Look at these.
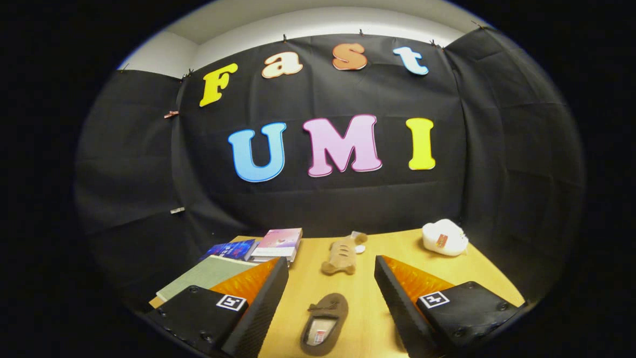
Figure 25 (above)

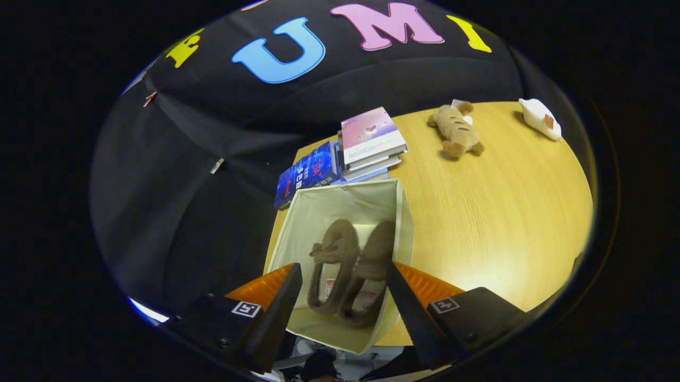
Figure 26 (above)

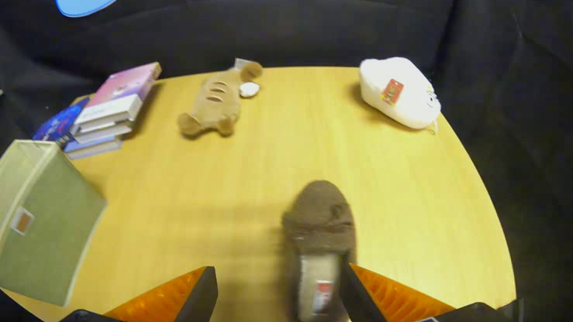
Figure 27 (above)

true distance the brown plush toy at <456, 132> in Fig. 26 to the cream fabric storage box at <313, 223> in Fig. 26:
0.432m
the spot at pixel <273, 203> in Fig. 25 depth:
0.921m
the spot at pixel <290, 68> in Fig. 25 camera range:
0.775m
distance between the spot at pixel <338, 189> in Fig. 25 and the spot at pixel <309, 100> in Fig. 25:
0.527m
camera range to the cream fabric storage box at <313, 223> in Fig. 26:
0.357m
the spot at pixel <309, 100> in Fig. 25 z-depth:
0.797m
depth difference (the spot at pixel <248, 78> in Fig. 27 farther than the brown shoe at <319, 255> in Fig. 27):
0.323m
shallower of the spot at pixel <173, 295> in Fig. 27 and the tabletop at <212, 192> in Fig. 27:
The spot at pixel <173, 295> in Fig. 27
